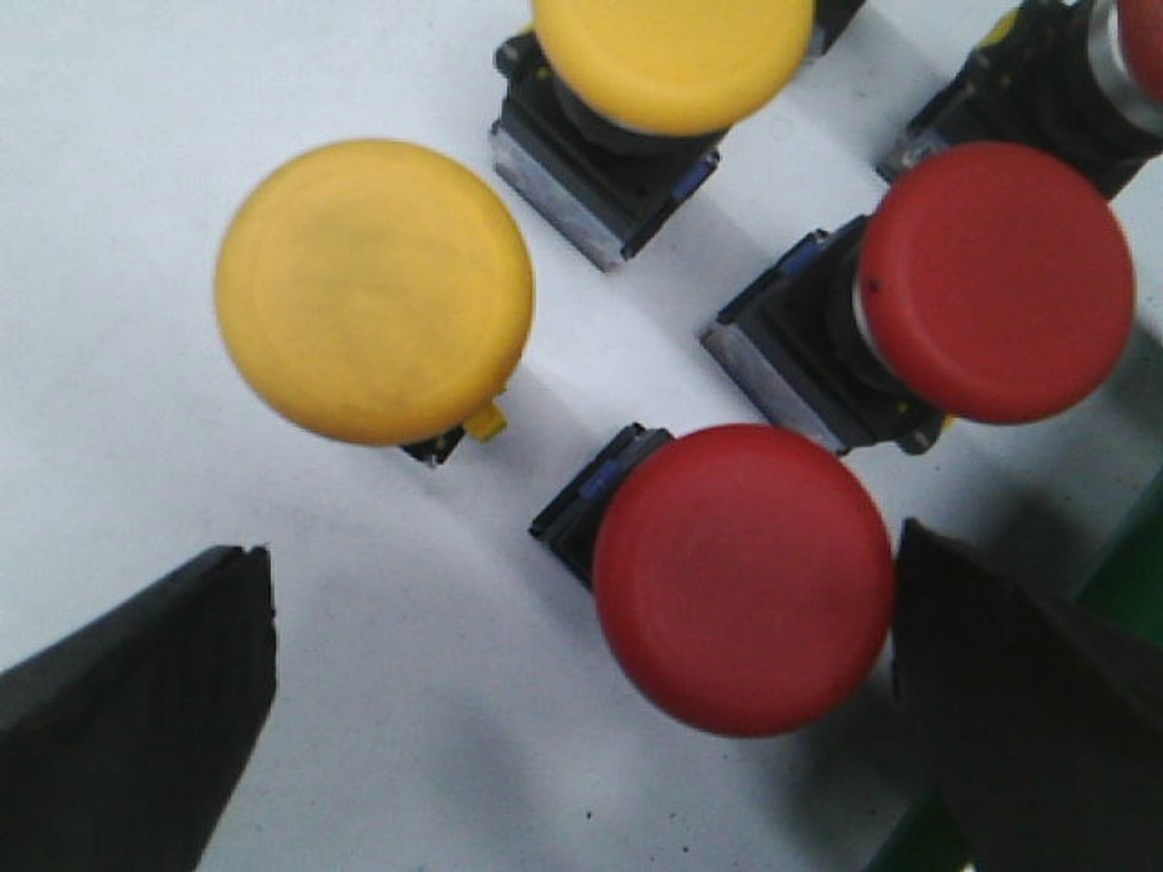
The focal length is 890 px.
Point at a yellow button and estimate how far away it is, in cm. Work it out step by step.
Location: (377, 271)
Opposite edges: (217, 292), (531, 292)
Apparent size = 531 - 217 = 314 px
Physical size ≈ 3.7 cm
Distance from the camera = focal length * physical size / apparent size = 890 * 3.7 / 314 = 10.5 cm
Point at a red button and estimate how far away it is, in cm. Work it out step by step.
Location: (745, 582)
Opposite edges: (744, 426), (744, 734)
Apparent size = 734 - 426 = 308 px
Physical size ≈ 3.7 cm
Distance from the camera = focal length * physical size / apparent size = 890 * 3.7 / 308 = 10.7 cm
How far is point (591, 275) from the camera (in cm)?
18.8
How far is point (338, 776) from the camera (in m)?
0.170
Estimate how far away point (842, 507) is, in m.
0.111
